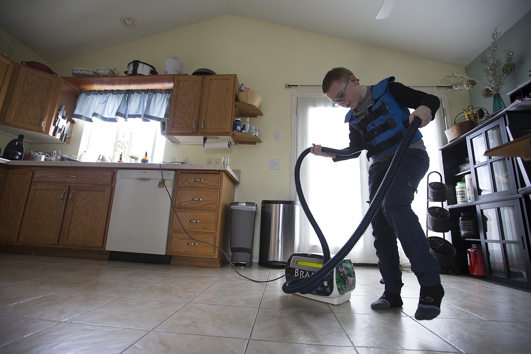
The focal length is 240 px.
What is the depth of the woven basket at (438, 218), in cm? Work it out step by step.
Edges: (438, 206), (438, 232)
Real span ≈ 25.4 cm
Span in the image = 232 - 206 = 26 px
Depth = focal length * real span / span in the image = 240 * 25.4 / 26 = 234.5 cm
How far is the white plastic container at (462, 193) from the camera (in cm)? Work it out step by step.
Edges: (460, 181), (462, 202)
Real span ≈ 20.4 cm
Span in the image = sqrt((462 - 460)^2 + (202 - 181)^2) = 21 px
Depth = focal length * real span / span in the image = 240 * 20.4 / 21 = 233.1 cm
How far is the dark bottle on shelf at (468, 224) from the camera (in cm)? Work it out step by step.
Edges: (468, 212), (468, 238)
Real span ≈ 23.8 cm
Span in the image = 238 - 212 = 26 px
Depth = focal length * real span / span in the image = 240 * 23.8 / 26 = 219.7 cm
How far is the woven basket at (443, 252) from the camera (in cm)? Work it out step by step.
Edges: (434, 236), (454, 268)
Real span ≈ 36.0 cm
Span in the image = sqrt((454 - 434)^2 + (268 - 236)^2) = 38 px
Depth = focal length * real span / span in the image = 240 * 36.0 / 38 = 227.4 cm
